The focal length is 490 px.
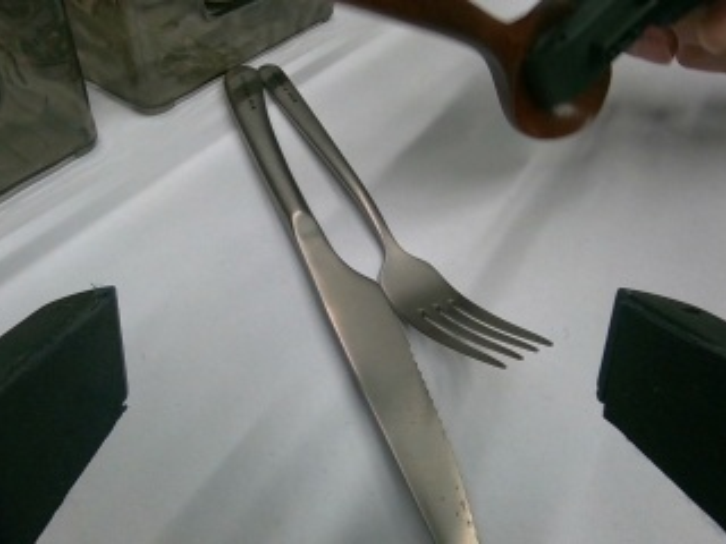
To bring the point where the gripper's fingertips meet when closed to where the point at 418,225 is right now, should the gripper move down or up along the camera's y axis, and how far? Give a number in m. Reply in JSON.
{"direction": "up", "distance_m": 0.026}

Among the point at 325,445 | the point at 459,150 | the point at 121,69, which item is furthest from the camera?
the point at 459,150

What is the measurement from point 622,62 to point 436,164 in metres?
0.18

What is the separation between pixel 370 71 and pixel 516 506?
21.9 cm

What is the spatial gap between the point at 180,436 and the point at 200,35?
0.17 metres

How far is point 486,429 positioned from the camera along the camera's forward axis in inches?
5.66

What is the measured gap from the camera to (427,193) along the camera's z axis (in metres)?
0.21

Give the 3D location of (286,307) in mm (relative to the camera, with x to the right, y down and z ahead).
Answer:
(-25, 11, 159)

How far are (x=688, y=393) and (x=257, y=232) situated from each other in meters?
0.14

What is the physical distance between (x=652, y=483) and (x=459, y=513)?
0.186 ft

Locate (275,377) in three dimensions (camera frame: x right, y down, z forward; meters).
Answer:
(-0.026, 0.031, 0.143)

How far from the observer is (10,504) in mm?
59

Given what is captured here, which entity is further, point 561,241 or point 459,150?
point 459,150

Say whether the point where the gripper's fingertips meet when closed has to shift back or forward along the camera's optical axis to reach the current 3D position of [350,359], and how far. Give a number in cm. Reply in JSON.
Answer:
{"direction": "forward", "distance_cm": 3.2}

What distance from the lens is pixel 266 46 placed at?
25.3 cm

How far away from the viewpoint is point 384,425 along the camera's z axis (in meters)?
0.14

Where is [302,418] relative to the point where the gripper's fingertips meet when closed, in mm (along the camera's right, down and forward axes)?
(-16, 33, 22)

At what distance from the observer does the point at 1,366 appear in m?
0.06

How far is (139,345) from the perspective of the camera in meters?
0.14

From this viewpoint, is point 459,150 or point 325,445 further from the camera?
point 459,150

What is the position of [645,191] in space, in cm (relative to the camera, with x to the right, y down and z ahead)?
(12.7, -3.6, 23.4)

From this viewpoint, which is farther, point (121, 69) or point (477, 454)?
point (121, 69)

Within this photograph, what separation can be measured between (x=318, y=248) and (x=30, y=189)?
11.0cm

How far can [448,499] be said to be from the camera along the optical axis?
0.13m

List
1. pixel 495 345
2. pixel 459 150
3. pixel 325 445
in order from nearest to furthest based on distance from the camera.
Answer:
pixel 325 445, pixel 495 345, pixel 459 150

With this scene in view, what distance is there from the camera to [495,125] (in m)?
0.25

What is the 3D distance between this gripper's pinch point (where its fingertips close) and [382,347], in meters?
0.04
